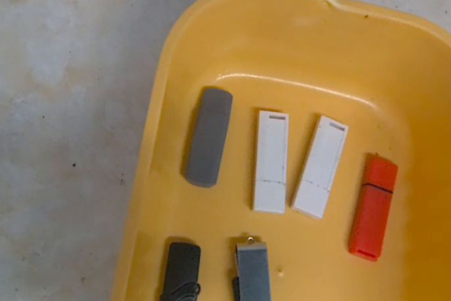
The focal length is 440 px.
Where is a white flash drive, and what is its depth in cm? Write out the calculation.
Position in the image: (332, 133)
Edge pixels: (306, 214), (334, 120)
Size in pixels = √((334 − 306)² + (214 − 120)²) = 98 px
Actual size ≈ 5.6 cm
Depth = focal length × actual size / size in pixels = 440 × 5.6 / 98 = 25.1 cm
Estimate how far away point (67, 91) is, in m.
0.26
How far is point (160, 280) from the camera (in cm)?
24.0
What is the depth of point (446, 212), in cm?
23.2
